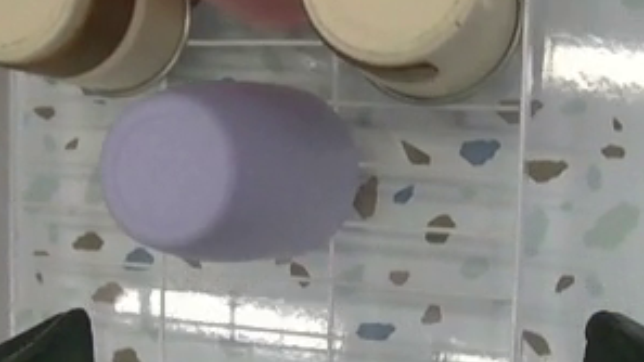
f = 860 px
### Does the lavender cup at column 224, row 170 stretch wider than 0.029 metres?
Yes.

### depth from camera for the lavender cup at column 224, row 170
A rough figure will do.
28 centimetres, roughly.

